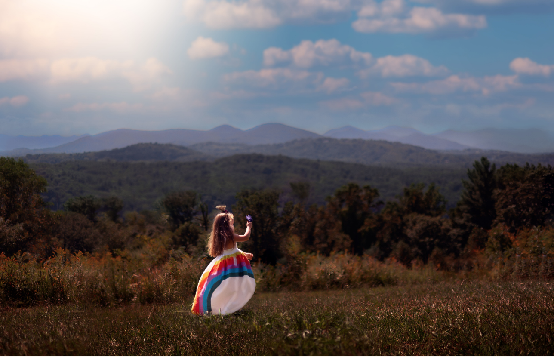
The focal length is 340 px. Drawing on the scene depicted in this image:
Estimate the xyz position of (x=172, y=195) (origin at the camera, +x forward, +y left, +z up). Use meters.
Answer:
(30.09, 9.37, -1.56)

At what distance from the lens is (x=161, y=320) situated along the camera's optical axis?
432cm

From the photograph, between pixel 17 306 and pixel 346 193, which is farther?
pixel 346 193

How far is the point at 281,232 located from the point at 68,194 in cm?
5650

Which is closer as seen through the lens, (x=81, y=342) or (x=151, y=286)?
(x=81, y=342)

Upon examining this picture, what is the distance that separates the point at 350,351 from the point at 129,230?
27013 mm

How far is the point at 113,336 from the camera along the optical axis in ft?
12.0

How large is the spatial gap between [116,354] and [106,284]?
14.6 ft

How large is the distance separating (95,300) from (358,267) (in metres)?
7.52

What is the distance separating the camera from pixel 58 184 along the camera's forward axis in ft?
199

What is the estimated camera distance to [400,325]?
366 centimetres

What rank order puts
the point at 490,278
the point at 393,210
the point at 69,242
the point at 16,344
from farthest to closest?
the point at 393,210 → the point at 69,242 → the point at 490,278 → the point at 16,344

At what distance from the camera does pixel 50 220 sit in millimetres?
14781

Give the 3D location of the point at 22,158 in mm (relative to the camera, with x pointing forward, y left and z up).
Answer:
(17250, 13094, 1052)

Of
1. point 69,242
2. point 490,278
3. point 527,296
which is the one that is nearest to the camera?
point 527,296

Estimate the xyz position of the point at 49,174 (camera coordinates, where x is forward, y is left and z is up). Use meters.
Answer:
(55.91, 37.92, 0.68)

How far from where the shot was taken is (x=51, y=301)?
6625 millimetres

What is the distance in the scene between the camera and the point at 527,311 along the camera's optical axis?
3.85 metres

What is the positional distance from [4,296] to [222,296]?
4.74m

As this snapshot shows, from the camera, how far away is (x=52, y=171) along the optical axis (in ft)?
194

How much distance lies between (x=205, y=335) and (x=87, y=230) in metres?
18.3

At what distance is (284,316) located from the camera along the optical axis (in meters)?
3.86

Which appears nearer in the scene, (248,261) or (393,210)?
(248,261)
